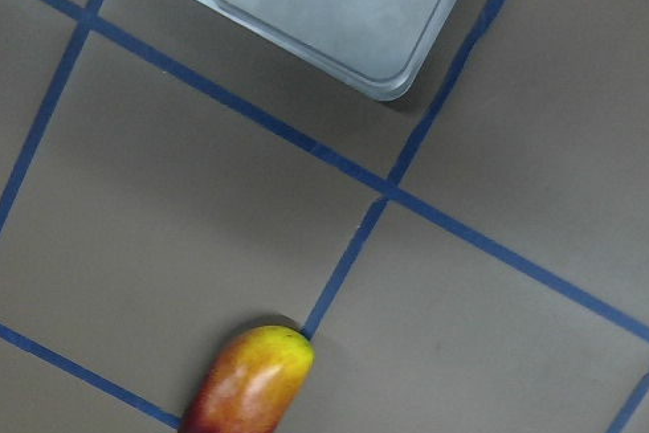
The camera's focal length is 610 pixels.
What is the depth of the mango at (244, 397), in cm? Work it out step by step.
Real size ≈ 5.8 cm
Opposite edges: (206, 375), (280, 418)
Size in the image = √((280 − 206)² + (418 − 375)²) = 86 px
Depth = focal length × real size / size in the image = 610 × 5.8 / 86 = 41.1 cm
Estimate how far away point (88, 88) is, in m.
0.433
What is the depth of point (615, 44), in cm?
41.6
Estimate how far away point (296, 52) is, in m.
0.394
